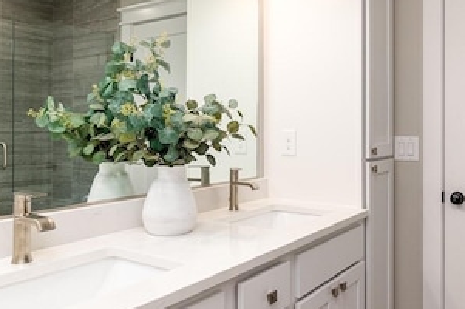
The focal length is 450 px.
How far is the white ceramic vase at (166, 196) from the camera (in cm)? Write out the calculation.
Opposite edges: (169, 166), (169, 236)
True size ≈ 22.9 cm
Size in the image = 236 - 166 = 70 px
Distance from the camera = focal length × true size / size in the image = 450 × 22.9 / 70 = 147.2 cm
